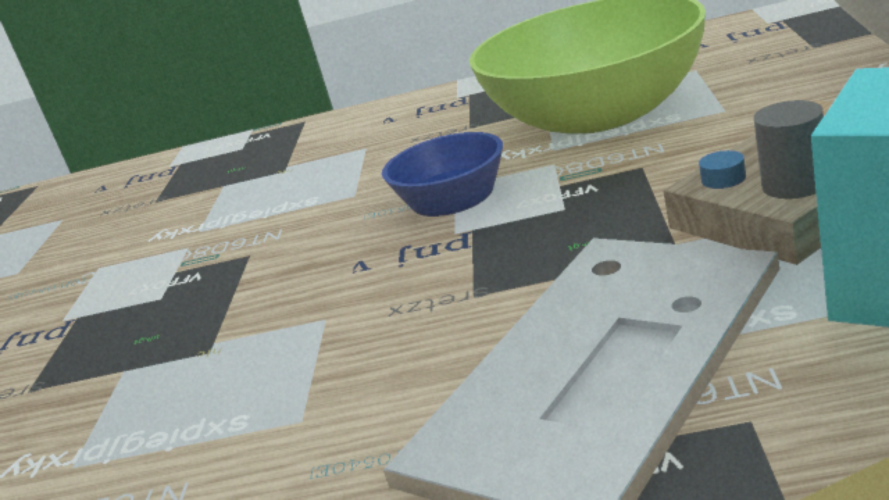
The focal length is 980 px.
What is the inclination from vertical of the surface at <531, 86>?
11°
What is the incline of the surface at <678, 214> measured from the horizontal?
90°
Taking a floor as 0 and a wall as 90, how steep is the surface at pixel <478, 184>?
65°
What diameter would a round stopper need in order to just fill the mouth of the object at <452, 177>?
6.2 cm
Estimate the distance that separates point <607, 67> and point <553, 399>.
22.9 cm
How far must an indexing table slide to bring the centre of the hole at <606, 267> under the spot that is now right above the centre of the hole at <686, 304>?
4.8 cm
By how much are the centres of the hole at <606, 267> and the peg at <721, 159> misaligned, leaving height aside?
6.9 cm
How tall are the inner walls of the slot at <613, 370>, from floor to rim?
0.3 cm
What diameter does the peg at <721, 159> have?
1.9 cm
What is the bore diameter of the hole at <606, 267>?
1.2 cm
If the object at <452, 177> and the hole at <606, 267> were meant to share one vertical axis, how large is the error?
14.7 cm
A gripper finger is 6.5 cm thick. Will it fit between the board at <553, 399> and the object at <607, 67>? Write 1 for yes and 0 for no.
1
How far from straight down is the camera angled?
64°
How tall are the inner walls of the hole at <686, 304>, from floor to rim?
0.4 cm
